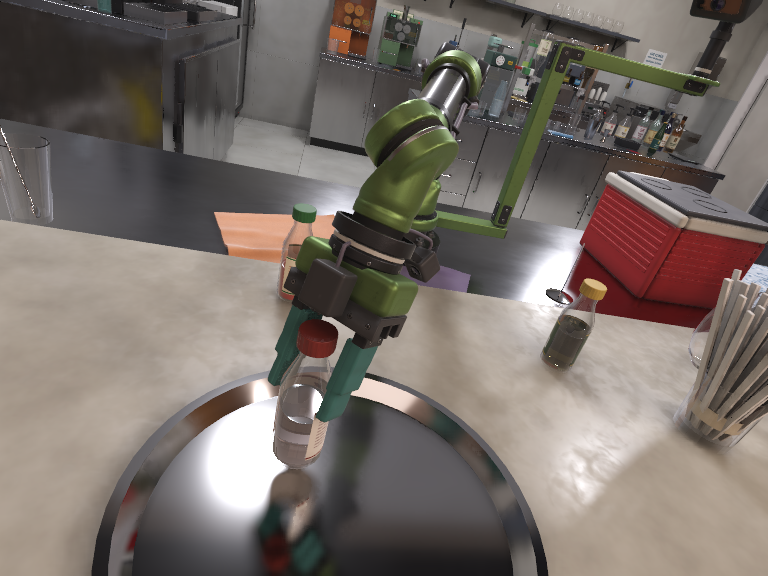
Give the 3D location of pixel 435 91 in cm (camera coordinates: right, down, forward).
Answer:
(4.6, -17.7, 42.4)

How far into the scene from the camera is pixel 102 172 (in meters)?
1.04

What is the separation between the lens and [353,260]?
14.07 inches

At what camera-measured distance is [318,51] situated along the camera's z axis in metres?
5.05

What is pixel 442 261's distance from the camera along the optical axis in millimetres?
1041

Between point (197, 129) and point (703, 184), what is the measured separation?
140.21 inches

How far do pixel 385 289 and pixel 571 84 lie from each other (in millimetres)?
5537

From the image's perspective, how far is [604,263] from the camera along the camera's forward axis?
123.0 centimetres

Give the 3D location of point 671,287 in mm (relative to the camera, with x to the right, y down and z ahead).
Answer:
(672, -1, 1100)

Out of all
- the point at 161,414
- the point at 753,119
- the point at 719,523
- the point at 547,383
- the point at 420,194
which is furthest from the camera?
the point at 753,119

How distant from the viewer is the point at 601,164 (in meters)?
3.35

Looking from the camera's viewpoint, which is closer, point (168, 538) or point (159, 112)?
point (168, 538)

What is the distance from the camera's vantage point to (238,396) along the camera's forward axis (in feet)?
1.65

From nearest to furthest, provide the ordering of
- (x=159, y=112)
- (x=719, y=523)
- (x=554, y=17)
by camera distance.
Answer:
1. (x=719, y=523)
2. (x=159, y=112)
3. (x=554, y=17)

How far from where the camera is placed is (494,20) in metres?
5.04

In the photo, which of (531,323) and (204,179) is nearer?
(531,323)

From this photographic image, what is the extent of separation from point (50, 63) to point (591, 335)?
2506 millimetres

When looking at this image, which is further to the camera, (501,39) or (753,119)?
(753,119)

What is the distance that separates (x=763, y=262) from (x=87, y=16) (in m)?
5.24

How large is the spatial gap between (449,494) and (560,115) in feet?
17.20

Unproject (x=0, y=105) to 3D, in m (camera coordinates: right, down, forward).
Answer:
(-1.774, -0.844, 2.176)

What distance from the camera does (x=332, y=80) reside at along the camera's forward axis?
4.60 metres

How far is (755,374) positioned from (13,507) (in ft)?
2.46
